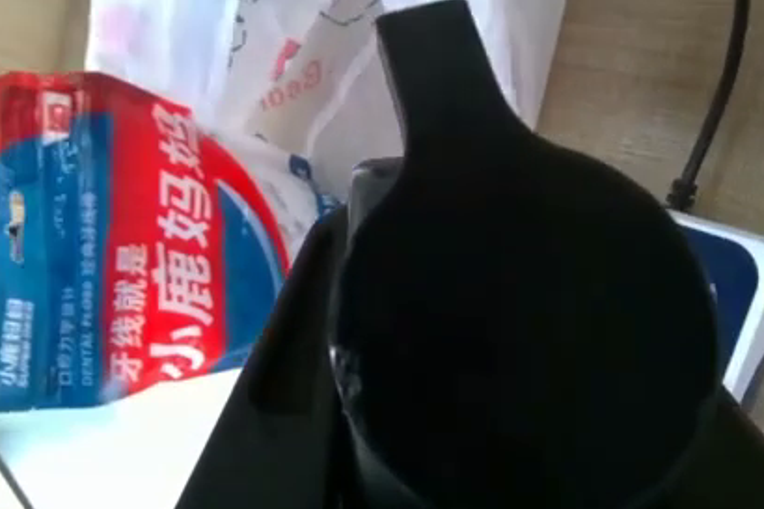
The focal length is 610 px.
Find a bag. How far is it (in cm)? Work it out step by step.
Position in the image: (155, 215)
Endpoints: (150, 387), (158, 98)
Size in the image = √((158 - 150)² + (387 - 98)²) = 289 px
True size ≈ 13.6 cm
Distance = focal length · true size / size in the image = 610 · 13.6 / 289 = 28.7 cm
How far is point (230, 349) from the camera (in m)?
0.305
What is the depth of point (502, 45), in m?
0.244
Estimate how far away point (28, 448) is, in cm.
227.4
